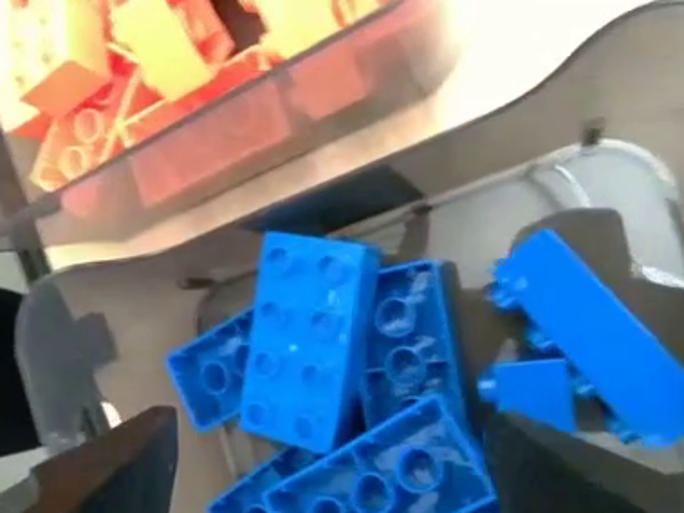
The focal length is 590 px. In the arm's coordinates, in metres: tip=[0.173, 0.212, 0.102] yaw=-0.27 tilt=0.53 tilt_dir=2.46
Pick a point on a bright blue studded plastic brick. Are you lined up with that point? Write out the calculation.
Bright blue studded plastic brick: at (661, 403)
Where the gripper would land: (449, 352)
Error right in the picture ≈ 0.057 m
Error up in the picture ≈ -0.007 m
Picture right, in the arm's axes = (cos(yaw), sin(yaw)) = (cos(-0.27), sin(-0.27)) = (0.964, -0.267)
Picture up, in the arm's axes = (-sin(yaw), cos(yaw)) = (0.267, 0.964)
Move = error right × picture right + error up × picture up = 0.057 × (0.964, -0.267) + (-0.007) × (0.267, 0.964) = (0.053, -0.022) m
Target = tip + move = (0.173, 0.212) + (0.053, -0.022) = (0.226, 0.190) m
Length of the move = √(0.053² + (-0.022)²) = 0.057 m
Lined up (within 0.02 m)? 0.057 ≥ 0.02, so no
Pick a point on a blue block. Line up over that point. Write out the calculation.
Blue block: at (320, 271)
Where the gripper would land: (449, 352)
Error right in the picture ≈ -0.033 m
Error up in the picture ≈ 0.025 m
Picture right, in the arm's axes = (cos(yaw), sin(yaw)) = (cos(-0.27), sin(-0.27)) = (0.964, -0.267)
Picture up, in the arm's axes = (-sin(yaw), cos(yaw)) = (0.267, 0.964)
Move = error right × picture right + error up × picture up = -0.033 × (0.964, -0.267) + 0.025 × (0.267, 0.964) = (-0.025, 0.033) m
Target = tip + move = (0.173, 0.212) + (-0.025, 0.033) = (0.148, 0.245) m
Length of the move = √((-0.025)² + 0.033²) = 0.041 m
Already lined up (within 0.02 m)? 0.041 ≥ 0.02, so no
